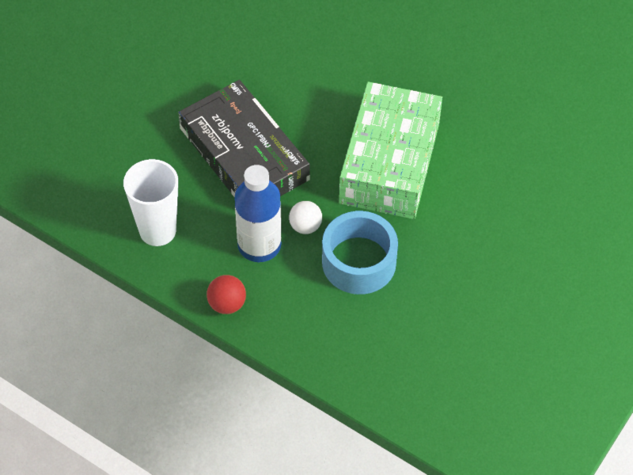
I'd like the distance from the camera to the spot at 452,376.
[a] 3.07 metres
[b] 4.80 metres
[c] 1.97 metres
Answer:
[c] 1.97 metres
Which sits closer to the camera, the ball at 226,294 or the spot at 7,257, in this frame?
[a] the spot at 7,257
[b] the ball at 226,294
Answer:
[b] the ball at 226,294
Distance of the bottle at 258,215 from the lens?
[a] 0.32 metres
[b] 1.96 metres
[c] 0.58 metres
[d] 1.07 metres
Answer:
[b] 1.96 metres
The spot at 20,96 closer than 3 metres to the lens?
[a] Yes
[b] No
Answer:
[a] Yes
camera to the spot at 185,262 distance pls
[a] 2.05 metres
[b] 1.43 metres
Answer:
[a] 2.05 metres
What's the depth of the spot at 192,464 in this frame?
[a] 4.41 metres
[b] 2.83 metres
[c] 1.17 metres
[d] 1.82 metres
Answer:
[b] 2.83 metres
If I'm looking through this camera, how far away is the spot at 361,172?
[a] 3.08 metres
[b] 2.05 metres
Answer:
[b] 2.05 metres
